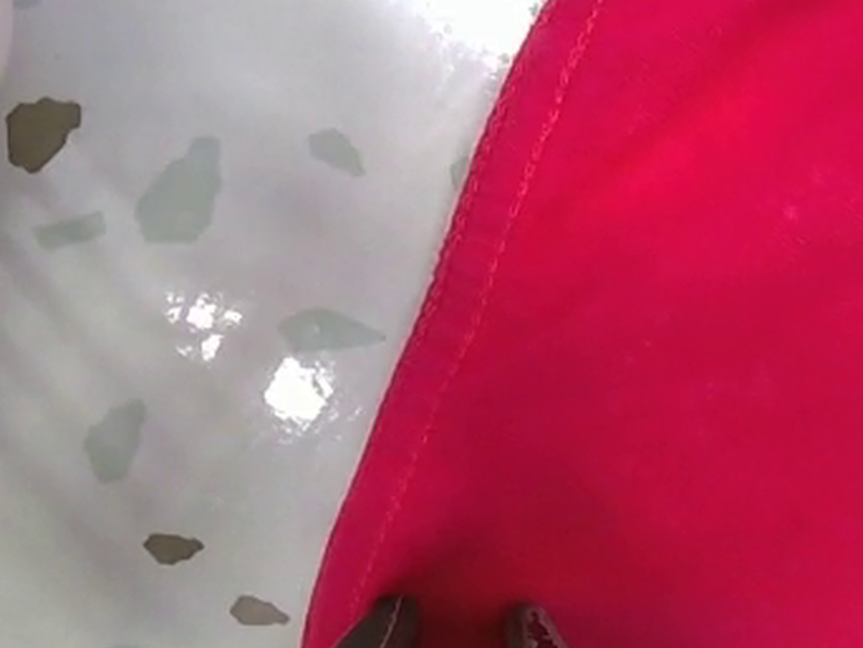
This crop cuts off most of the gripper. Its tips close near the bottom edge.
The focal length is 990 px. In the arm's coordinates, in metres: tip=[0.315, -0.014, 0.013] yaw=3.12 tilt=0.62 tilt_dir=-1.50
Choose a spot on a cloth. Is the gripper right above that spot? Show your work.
Cloth: pixel (854, 366)
Where the gripper would land: (463, 610)
Gap right in the image ~ 0.058 m
Gap up in the image ~ 0.039 m
Image right, in the arm's axes = (cos(yaw), sin(yaw)) = (cos(3.12), sin(3.12)) = (-1.000, 0.022)
Image up, in the arm's axes = (-sin(yaw), cos(yaw)) = (-0.022, -1.000)
Move = gap right * image right + gap up * image up = 0.058 * (-1.000, 0.022) + 0.039 * (-0.022, -1.000) = (-0.059, -0.038) m
Goal = tip + move = (0.315, -0.014) + (-0.059, -0.038) = (0.256, -0.052) m
Length of the move = sqrt((-0.059)**2 + (-0.038)**2) = 0.070 m
Lined up (within 0.02 m)? 0.070 >= 0.02, so no
